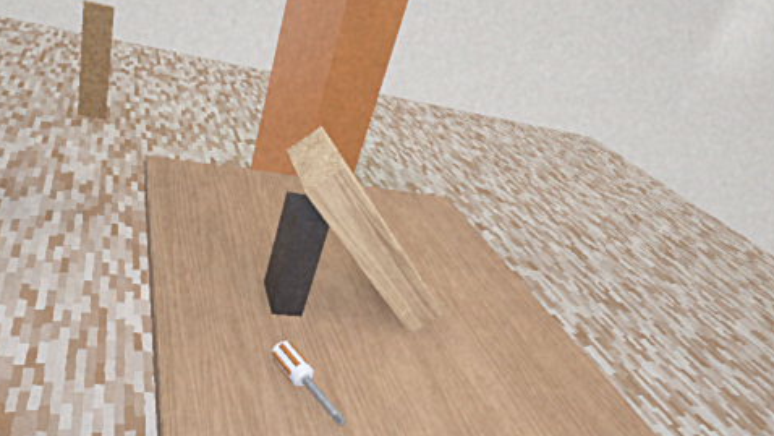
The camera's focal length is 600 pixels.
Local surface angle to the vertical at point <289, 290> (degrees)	0
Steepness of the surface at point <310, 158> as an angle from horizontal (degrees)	47
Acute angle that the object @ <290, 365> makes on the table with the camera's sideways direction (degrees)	48
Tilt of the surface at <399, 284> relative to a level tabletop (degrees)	90
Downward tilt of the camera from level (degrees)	24
